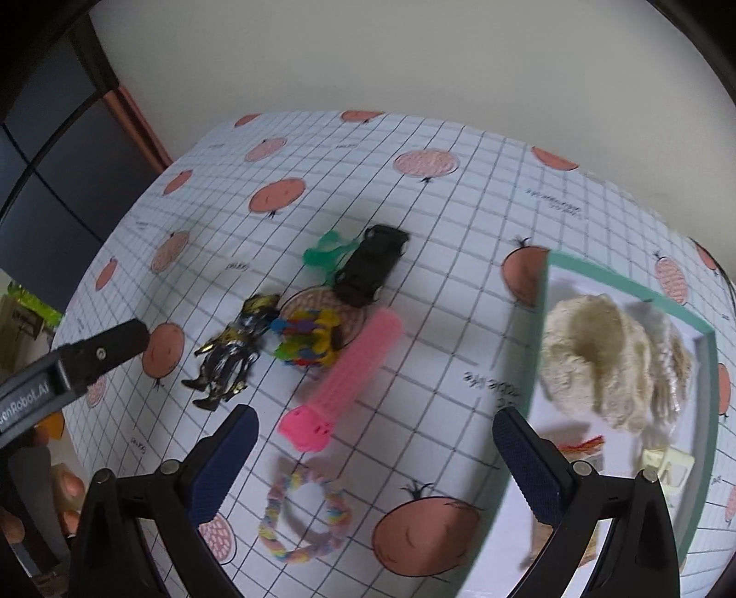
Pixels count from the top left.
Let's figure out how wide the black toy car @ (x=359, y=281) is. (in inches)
Looks like 1.3 inches.

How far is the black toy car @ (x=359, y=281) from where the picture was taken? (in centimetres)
20.5 centimetres from the camera.

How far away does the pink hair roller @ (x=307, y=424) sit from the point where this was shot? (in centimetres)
The depth is 16.8 centimetres.

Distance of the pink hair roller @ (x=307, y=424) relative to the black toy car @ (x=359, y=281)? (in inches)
I get 4.2 inches.

